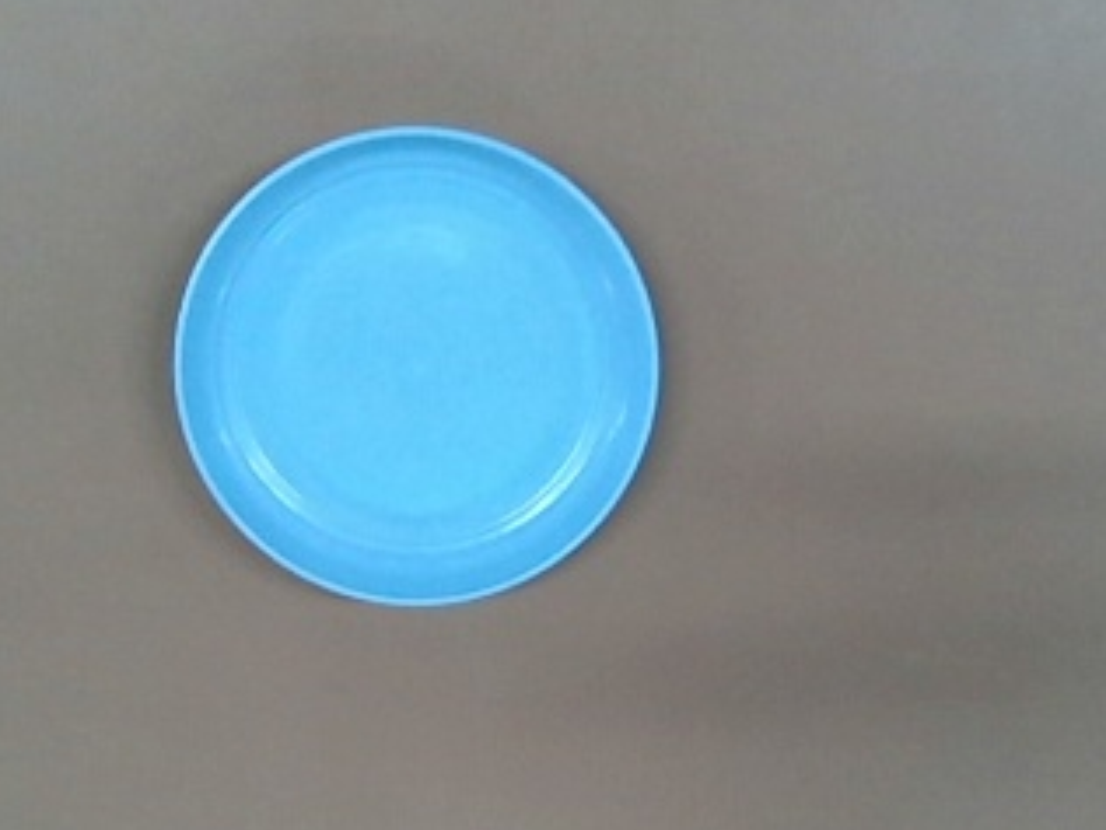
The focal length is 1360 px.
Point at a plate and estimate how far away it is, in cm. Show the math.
Position in the image: (411, 330)
Edge pixels: (176, 365), (656, 365)
Apparent span = 656 - 176 = 480 px
True span ≈ 19.7 cm
Distance = focal length × true span / apparent span = 1360 × 19.7 / 480 = 55.8 cm
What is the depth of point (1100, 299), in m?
0.591
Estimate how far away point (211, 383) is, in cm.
56.2
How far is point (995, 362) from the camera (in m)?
0.595
